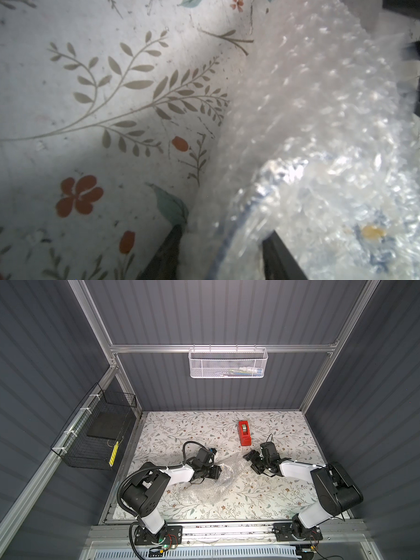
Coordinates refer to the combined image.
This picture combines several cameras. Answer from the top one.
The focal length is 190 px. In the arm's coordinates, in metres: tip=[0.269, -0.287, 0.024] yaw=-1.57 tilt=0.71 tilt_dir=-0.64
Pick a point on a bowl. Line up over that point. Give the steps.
Bowl: pixel (357, 236)
Where the gripper would land: (210, 225)
Error right in the image ~ 0.075 m
Error up in the image ~ -0.007 m
Image right, in the arm's axes = (cos(yaw), sin(yaw)) = (cos(-1.57), sin(-1.57)) = (0.001, -1.000)
Image up, in the arm's axes = (-sin(yaw), cos(yaw)) = (1.000, 0.001)
Move = error right * image right + error up * image up = 0.075 * (0.001, -1.000) + (-0.007) * (1.000, 0.001) = (-0.007, -0.075) m
New position = tip + move = (0.269, -0.287) + (-0.007, -0.075) = (0.262, -0.362) m
Distance to move = sqrt((-0.007)**2 + (-0.075)**2) = 0.075 m
Lined up to begin with (within 0.02 m)? 0.075 >= 0.02, so no
